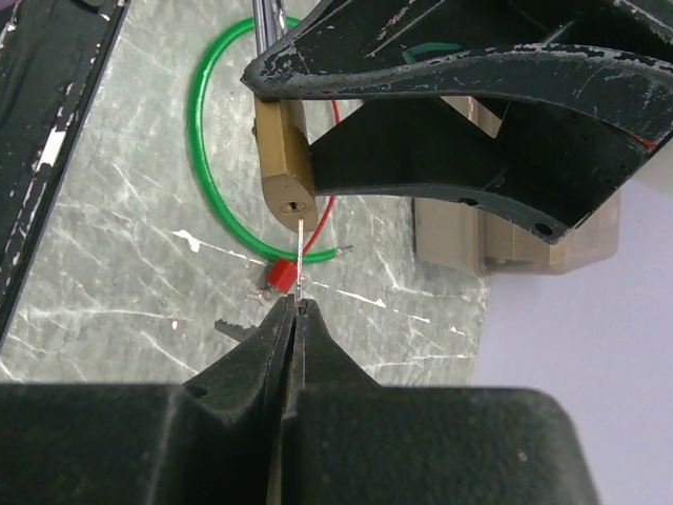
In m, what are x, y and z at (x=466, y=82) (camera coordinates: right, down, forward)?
(0.037, -0.049, 0.134)

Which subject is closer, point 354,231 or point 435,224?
point 354,231

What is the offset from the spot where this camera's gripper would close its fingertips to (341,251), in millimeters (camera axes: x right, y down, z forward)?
(18, -19, 430)

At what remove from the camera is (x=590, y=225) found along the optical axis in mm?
572

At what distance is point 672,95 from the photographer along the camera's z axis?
116mm

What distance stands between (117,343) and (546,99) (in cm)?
39.3

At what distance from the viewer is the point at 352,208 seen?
23.22 inches

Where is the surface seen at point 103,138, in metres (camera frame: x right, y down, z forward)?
(-0.200, -0.098, 0.380)

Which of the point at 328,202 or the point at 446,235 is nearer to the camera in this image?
the point at 328,202

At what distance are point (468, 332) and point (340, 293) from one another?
32.6cm

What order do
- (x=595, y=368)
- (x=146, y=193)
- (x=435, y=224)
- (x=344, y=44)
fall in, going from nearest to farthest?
(x=344, y=44)
(x=146, y=193)
(x=435, y=224)
(x=595, y=368)

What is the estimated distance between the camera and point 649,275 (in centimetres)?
68.7

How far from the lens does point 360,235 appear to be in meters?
0.602

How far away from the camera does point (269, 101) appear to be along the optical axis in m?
0.148

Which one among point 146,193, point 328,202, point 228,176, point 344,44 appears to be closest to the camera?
point 344,44

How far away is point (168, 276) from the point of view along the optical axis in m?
0.429

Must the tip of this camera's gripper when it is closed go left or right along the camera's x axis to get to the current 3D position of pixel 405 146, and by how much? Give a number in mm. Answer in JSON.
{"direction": "right", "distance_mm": 42}

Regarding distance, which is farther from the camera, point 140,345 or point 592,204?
point 140,345

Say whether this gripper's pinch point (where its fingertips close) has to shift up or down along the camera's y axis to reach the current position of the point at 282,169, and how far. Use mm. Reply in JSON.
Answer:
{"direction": "up", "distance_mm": 44}

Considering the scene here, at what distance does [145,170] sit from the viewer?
40.6 cm

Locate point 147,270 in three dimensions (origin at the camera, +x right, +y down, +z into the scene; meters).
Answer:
(-0.176, 0.017, 0.415)

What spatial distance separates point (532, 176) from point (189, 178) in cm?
33.4

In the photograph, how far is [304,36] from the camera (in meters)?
0.145

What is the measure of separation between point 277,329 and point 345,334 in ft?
1.632

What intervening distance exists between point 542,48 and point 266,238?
0.405 m

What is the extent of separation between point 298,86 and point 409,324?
0.585 m

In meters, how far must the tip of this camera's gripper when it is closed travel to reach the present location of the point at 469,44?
0.096
